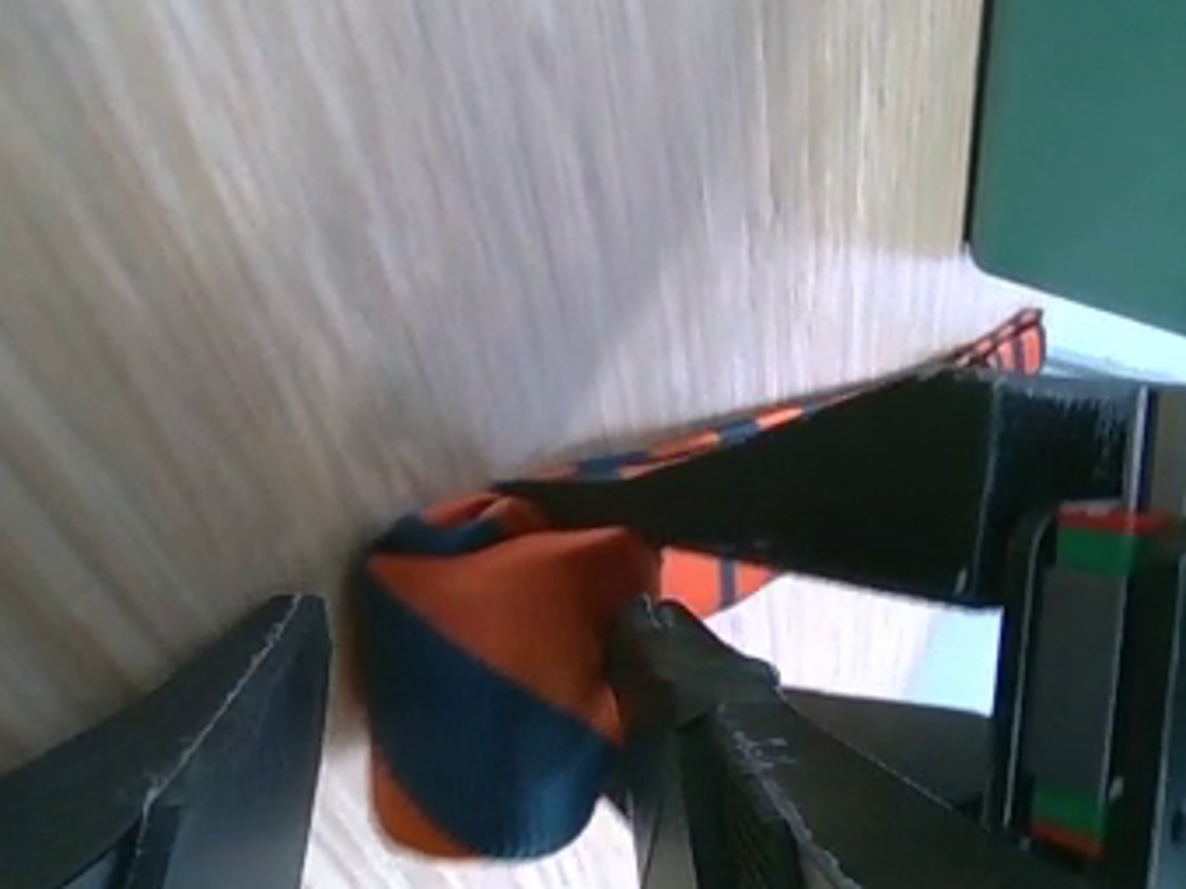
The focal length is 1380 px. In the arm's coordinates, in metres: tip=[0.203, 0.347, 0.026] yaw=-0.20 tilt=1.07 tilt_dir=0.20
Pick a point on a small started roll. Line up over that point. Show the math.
Small started roll: pixel (481, 701)
Spot straight below the gripper: (459, 615)
Error right in the picture: about -0.003 m
Error up in the picture: about -0.008 m
Picture right, in the arm's axes = (cos(yaw), sin(yaw)) = (cos(-0.20), sin(-0.20)) = (0.980, -0.199)
Picture up, in the arm's axes = (-sin(yaw), cos(yaw)) = (0.199, 0.980)
Move = error right * picture right + error up * picture up = -0.003 * (0.980, -0.199) + (-0.008) * (0.199, 0.980) = (-0.005, -0.007) m
New position = tip + move = (0.203, 0.347) + (-0.005, -0.007) = (0.198, 0.340) m
Distance to move = sqrt((-0.005)^2 + (-0.007)^2) = 0.009 m
Lined up before moving (within 0.02 m)? 0.009 < 0.02, so yes
